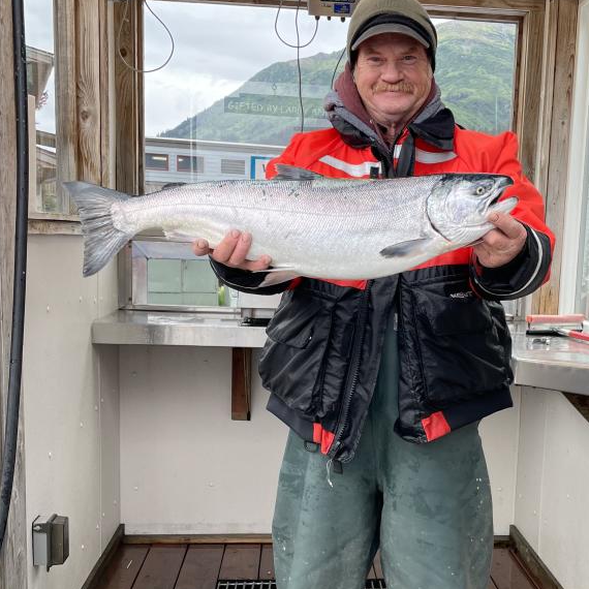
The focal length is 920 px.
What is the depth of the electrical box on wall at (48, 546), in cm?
292.8
